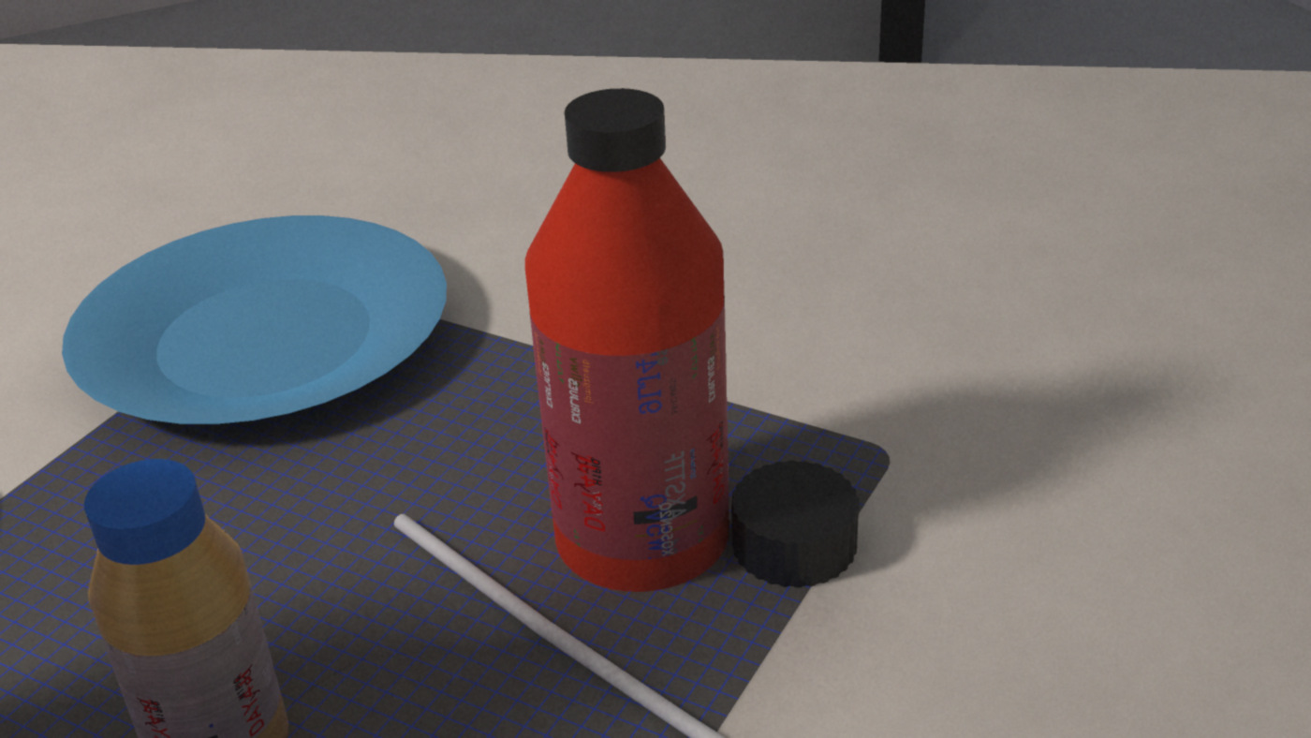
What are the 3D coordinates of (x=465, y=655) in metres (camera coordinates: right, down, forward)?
(-0.063, 0.095, 0.498)

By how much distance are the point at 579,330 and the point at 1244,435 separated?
277mm

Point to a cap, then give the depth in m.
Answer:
[794, 523], 0.513 m

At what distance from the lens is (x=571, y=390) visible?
475 millimetres

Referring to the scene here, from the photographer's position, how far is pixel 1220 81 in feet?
2.711

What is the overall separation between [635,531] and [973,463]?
145mm

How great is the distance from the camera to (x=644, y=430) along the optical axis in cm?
47.8

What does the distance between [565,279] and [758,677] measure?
144mm

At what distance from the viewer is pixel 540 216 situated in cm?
73.7

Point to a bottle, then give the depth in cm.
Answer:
(178,610), 41.5 cm

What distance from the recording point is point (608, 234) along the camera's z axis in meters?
0.449

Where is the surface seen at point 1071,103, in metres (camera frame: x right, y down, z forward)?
(0.226, -0.144, 0.813)

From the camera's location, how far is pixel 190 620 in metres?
0.417

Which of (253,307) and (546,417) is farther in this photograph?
(253,307)

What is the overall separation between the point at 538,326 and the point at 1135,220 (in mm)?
358

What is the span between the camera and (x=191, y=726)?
438 millimetres

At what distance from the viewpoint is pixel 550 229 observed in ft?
1.517

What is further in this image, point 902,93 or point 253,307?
point 902,93
